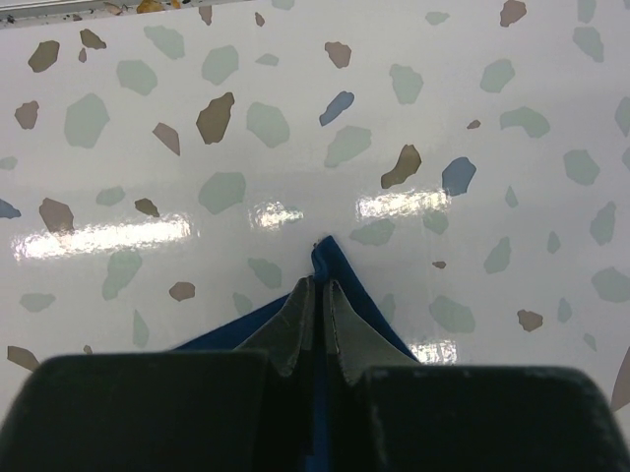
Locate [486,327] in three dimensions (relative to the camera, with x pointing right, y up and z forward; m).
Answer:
(0.067, -0.035, 0.157)

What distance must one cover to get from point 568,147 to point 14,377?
0.789 feet

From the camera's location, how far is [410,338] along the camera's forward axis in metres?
0.157

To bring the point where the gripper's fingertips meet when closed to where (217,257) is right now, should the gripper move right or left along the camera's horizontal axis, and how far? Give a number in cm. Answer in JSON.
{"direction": "left", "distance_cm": 4.0}

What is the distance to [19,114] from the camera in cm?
14.5

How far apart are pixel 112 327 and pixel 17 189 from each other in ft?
0.213

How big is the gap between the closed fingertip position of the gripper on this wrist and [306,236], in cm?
2.1

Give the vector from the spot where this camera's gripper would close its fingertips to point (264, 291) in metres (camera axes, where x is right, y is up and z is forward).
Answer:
(-0.022, -0.002, 0.005)

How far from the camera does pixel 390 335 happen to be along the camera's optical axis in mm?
157

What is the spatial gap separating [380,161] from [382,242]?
0.103 feet

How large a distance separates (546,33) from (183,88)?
13.9 centimetres

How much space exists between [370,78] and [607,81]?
92mm

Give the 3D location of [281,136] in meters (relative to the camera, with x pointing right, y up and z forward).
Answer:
(-0.016, 0.040, 0.148)

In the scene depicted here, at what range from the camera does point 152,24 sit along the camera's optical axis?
0.468 ft

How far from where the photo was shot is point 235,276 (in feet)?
0.503

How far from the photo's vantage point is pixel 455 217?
5.99 inches

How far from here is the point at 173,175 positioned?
0.149 meters

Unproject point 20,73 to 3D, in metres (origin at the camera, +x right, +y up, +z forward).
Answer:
(-0.114, 0.064, 0.144)

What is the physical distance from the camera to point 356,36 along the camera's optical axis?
0.474 ft

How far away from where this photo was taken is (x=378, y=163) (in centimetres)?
14.9

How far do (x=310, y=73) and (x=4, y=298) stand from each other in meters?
0.150

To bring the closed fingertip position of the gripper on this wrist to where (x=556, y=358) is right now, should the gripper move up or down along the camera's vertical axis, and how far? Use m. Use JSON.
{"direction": "down", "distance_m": 0.030}
